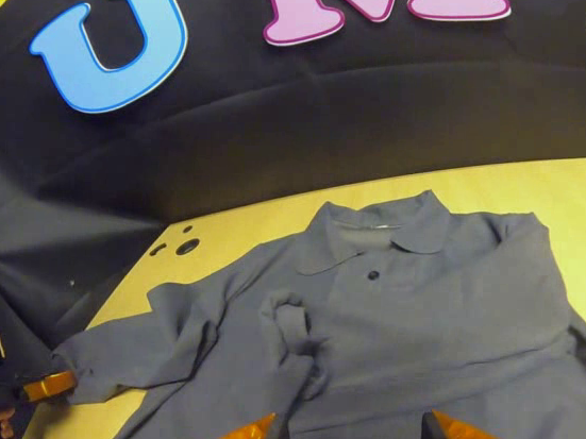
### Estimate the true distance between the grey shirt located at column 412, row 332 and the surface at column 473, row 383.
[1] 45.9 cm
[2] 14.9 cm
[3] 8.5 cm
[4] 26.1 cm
[3] 8.5 cm

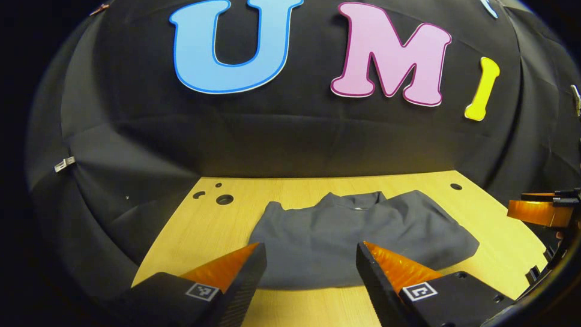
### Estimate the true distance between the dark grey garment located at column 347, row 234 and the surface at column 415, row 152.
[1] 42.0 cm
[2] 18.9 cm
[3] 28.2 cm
[1] 42.0 cm

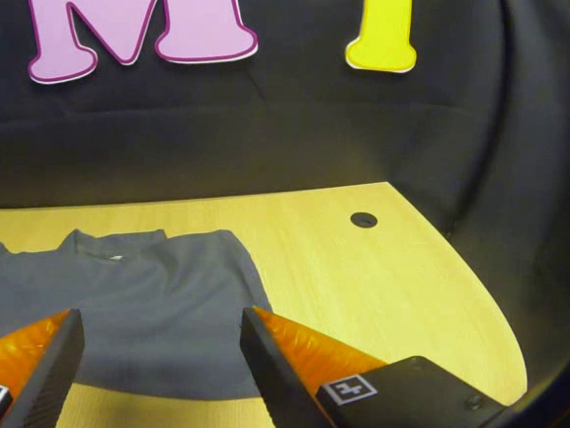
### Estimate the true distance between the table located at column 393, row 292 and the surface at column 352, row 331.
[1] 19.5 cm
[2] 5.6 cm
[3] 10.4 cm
[3] 10.4 cm

